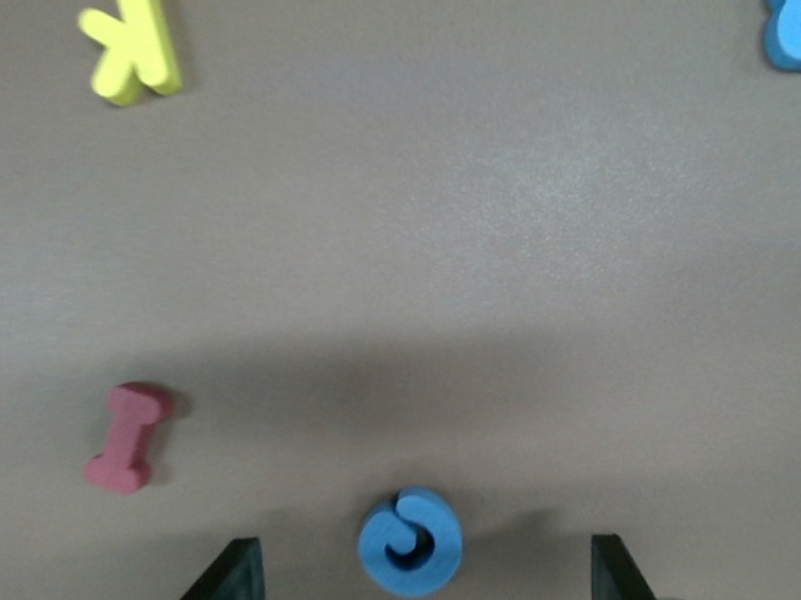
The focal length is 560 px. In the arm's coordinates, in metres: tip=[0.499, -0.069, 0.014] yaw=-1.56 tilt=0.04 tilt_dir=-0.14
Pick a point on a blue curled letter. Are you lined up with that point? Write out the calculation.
Blue curled letter: pixel (410, 541)
Where the gripper would land: (429, 533)
Error right in the image ≈ -0.007 m
Error up in the image ≈ -0.004 m
Image right, in the arm's axes = (cos(yaw), sin(yaw)) = (cos(-1.56), sin(-1.56)) = (0.011, -1.000)
Image up, in the arm's axes = (-sin(yaw), cos(yaw)) = (1.000, 0.011)
Move = error right · image right + error up · image up = -0.007 · (0.011, -1.000) + (-0.004) · (1.000, 0.011) = (-0.004, 0.007) m
Goal = tip + move = (0.499, -0.069) + (-0.004, 0.007) = (0.495, -0.062) m
Length of the move = √((-0.004)² + 0.007²) = 0.008 m
Lined up (within 0.02 m)? 0.008 < 0.02, so yes
